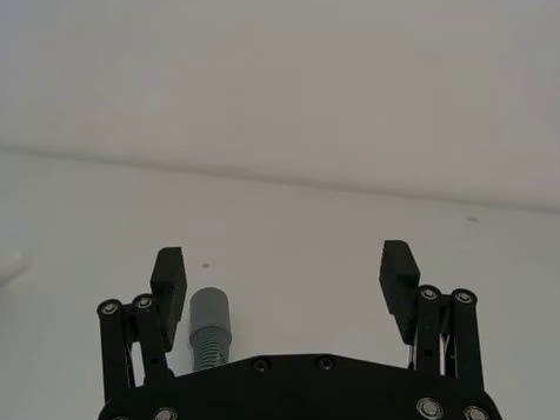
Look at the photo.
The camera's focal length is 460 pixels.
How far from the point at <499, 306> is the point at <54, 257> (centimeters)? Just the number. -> 36.2
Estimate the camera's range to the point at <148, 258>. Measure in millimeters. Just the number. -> 389
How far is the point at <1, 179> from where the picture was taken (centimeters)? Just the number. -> 47.2
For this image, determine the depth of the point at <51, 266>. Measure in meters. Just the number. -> 0.372
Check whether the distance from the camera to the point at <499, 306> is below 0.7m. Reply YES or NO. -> YES.
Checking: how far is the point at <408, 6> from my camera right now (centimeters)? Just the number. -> 38.7
